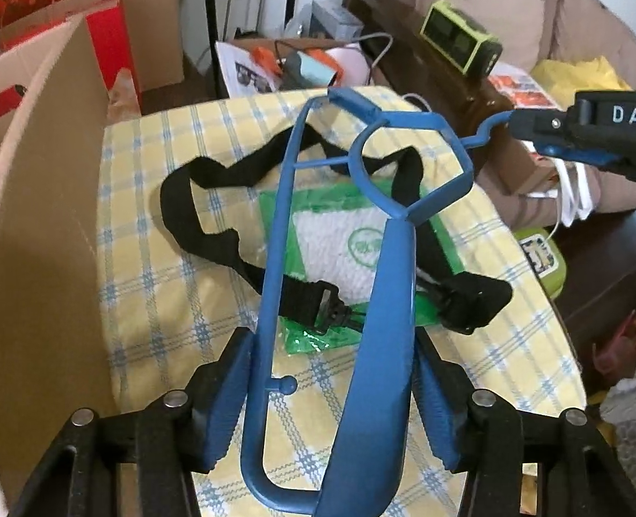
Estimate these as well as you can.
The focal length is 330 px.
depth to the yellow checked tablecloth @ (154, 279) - 20.3 cm
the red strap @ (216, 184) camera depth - red strap not found
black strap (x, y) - (178, 208)
